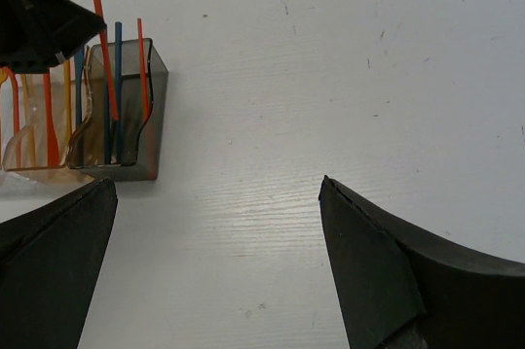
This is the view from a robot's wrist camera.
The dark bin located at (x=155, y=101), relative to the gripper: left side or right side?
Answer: Left.
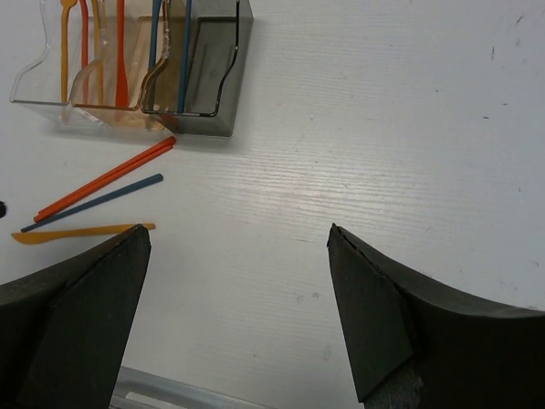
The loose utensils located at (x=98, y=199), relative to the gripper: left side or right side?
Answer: Left.
